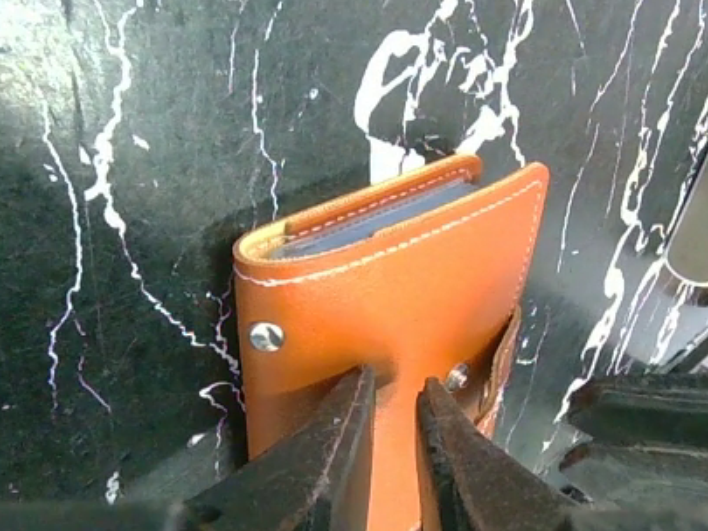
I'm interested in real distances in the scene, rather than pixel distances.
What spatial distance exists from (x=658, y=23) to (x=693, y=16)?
0.082ft

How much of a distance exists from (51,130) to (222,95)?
2.7 centimetres

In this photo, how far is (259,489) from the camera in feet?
0.269

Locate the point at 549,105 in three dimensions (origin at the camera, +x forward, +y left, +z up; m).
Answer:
(0.181, -0.052, 0.042)

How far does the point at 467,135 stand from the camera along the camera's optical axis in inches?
6.34

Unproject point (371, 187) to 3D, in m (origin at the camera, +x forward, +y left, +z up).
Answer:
(0.142, -0.004, 0.016)

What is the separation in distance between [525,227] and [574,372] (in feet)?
0.513

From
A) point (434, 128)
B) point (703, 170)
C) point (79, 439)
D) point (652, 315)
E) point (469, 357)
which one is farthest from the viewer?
point (652, 315)

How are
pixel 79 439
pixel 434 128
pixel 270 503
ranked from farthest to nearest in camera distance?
pixel 434 128, pixel 79 439, pixel 270 503

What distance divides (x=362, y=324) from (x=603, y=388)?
0.063 meters

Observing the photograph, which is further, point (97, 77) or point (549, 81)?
point (549, 81)

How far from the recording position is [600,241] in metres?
0.248

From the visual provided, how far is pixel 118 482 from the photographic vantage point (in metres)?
0.131

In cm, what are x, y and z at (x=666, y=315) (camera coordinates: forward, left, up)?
(36.6, -17.3, -2.7)

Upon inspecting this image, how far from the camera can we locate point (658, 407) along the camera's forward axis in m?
0.151

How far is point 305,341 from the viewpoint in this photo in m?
0.128

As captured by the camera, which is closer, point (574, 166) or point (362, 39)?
point (362, 39)

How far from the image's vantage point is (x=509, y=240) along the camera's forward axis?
15.9 centimetres

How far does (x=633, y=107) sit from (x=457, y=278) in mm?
111

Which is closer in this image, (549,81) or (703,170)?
(549,81)

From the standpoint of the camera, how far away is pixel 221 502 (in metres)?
0.078

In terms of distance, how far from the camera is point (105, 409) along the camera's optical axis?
0.399ft

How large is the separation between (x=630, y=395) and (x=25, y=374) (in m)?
0.123
